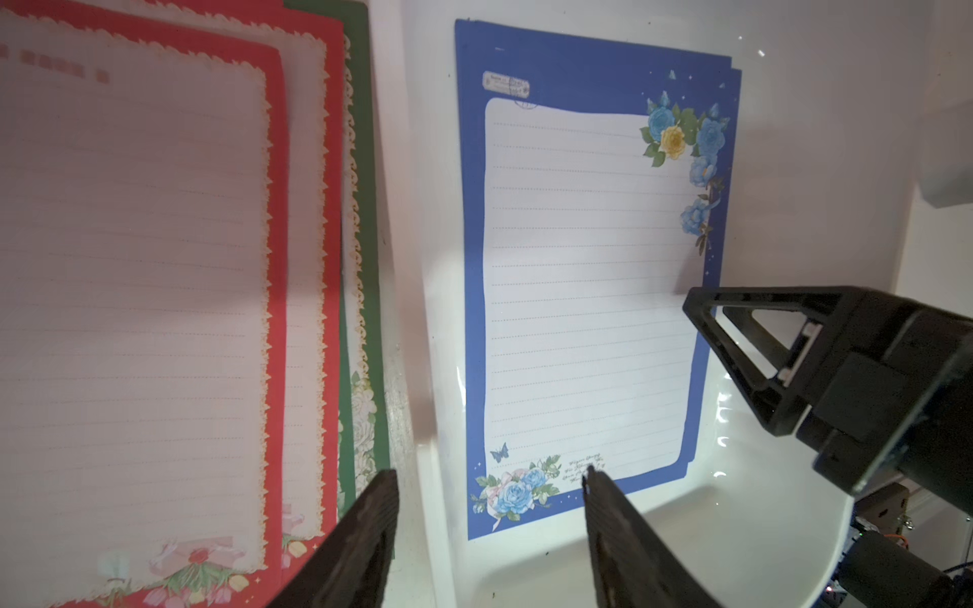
The distance separating the red-bordered sheet seen at (143,127) from the fingertips is 0.174 m.
